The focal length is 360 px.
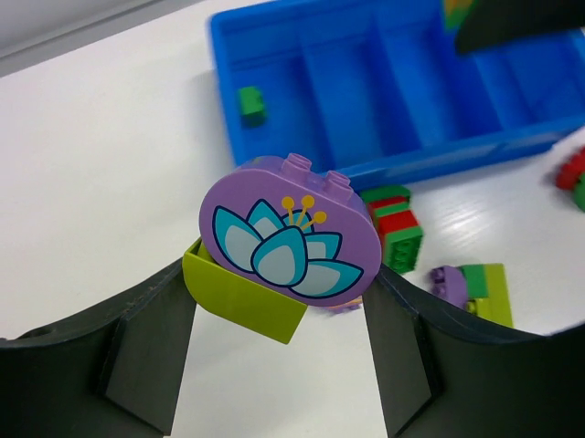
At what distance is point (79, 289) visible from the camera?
1.225 feet

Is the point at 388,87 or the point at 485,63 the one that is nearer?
the point at 388,87

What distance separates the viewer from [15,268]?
1.244 ft

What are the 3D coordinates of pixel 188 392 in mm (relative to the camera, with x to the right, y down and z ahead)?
(-105, 169, 347)

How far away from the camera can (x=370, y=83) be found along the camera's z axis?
16.47 inches

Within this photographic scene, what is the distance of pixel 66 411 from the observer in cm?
6.4

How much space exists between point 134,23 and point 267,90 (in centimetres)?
19.9

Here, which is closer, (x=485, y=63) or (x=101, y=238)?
(x=101, y=238)

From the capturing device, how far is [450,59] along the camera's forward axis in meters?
0.405

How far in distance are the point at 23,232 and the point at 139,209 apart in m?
0.129

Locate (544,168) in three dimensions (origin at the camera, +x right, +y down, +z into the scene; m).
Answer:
(0.275, -0.057, 0.392)

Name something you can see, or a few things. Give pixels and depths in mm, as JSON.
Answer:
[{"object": "purple lotus-printed brick", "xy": [288, 239], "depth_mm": 117}, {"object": "lime-green brick", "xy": [242, 306], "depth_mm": 128}]

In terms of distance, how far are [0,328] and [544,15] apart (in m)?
0.512

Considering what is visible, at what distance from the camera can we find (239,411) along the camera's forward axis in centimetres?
34.2

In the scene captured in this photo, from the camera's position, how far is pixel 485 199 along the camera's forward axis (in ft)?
1.265

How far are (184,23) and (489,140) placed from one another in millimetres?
384

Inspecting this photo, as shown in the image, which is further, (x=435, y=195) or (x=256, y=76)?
(x=256, y=76)

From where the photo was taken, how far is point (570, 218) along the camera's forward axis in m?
0.378
